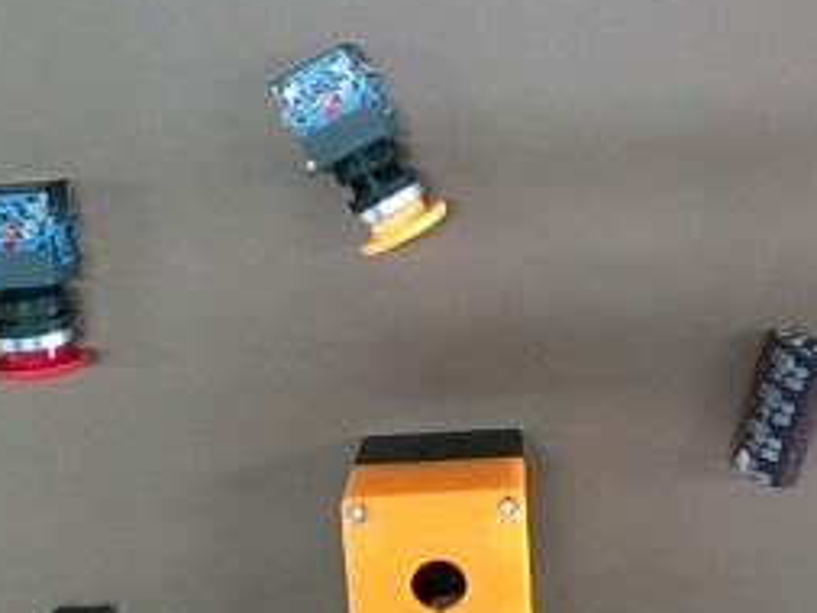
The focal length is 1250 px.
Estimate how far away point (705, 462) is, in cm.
55.5
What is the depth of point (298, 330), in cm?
53.1
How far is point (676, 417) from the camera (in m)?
0.55
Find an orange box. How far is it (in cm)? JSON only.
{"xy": [434, 511], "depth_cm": 48.7}
